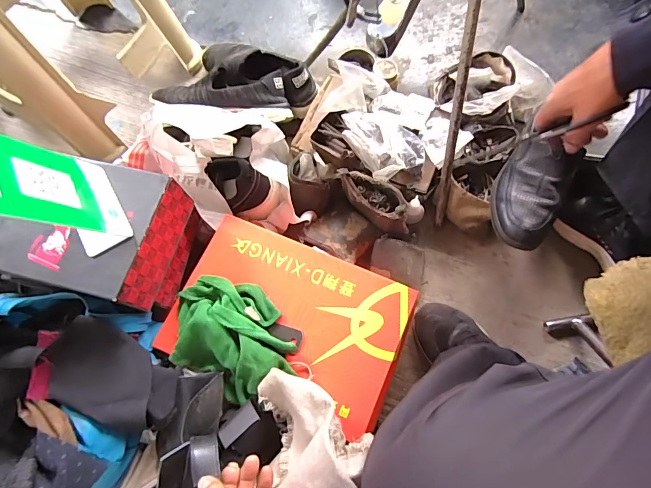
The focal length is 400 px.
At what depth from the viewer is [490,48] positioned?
0.830 m

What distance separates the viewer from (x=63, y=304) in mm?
533

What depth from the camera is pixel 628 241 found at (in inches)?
21.58

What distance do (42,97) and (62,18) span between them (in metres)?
0.422

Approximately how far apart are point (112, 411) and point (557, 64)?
0.957m

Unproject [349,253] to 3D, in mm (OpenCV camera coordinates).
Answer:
(41, 16, 654)

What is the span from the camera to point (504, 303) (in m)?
0.658

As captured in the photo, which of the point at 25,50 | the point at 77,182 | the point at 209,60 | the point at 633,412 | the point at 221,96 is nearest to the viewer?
the point at 633,412

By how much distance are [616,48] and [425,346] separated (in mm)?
447

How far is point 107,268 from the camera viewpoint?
49.5 cm

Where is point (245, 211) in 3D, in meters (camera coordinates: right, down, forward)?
(-0.139, -0.058, 0.710)

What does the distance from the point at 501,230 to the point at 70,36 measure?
1.031 m

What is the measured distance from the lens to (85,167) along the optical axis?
0.511 m

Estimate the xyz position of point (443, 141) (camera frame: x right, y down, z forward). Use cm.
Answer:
(20.3, -17.5, 67.0)

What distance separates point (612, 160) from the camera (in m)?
0.575

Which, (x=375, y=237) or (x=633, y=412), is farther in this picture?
(x=375, y=237)

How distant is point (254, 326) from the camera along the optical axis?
0.525 m

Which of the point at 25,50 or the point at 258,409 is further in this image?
the point at 25,50

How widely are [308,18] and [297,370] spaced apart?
779 mm

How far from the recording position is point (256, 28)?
91.8cm

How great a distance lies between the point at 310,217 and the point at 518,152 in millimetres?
352

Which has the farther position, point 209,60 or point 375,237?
point 209,60

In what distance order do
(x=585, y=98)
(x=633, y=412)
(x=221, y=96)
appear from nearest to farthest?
(x=633, y=412) → (x=585, y=98) → (x=221, y=96)
